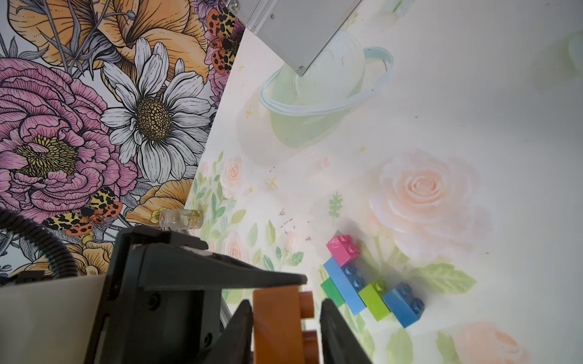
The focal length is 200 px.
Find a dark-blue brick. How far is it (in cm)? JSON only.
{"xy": [404, 304], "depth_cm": 21.1}
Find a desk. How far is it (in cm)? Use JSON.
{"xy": [442, 126], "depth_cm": 24.1}
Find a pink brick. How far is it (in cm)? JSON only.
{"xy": [342, 251], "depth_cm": 26.7}
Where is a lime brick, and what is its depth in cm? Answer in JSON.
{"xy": [375, 299], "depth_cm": 23.2}
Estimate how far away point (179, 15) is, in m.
0.506
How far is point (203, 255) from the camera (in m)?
0.117
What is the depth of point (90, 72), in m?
0.456
